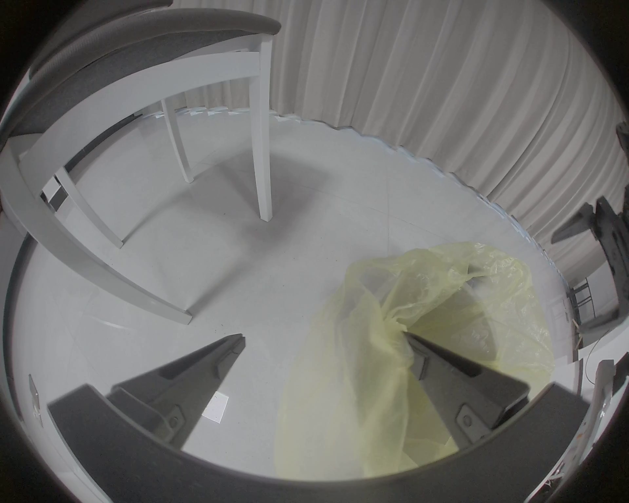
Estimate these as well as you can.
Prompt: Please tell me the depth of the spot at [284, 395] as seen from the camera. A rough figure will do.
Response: 267 millimetres

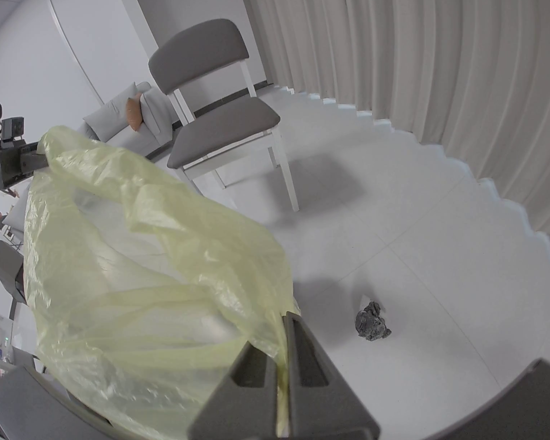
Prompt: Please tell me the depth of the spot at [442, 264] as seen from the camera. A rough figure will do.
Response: 532 millimetres

